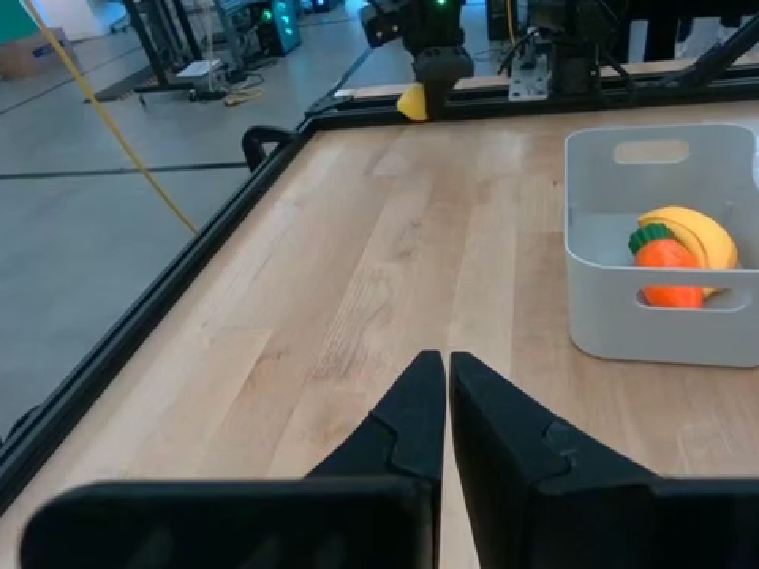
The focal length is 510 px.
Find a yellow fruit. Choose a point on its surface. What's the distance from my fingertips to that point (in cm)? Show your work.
Where the fingertips would meet: at (450, 379), depth ≈ 11.0 cm
Yellow fruit: at (702, 236), depth ≈ 37.1 cm
Ahead = object depth - fingertip depth = 37.1 - 11.0 = 26.1 cm
Right of the fingertips ≈ 20.9 cm
Down from the fingertips ≈ -5.8 cm
Distance = sqrt(ahead^2 + right^2 + down^2) = sqrt(26.1^2 + 20.9^2 + (-5.8)^2) = 33.9 cm
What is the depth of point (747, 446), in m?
0.28
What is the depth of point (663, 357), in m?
0.33
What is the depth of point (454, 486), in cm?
29.2
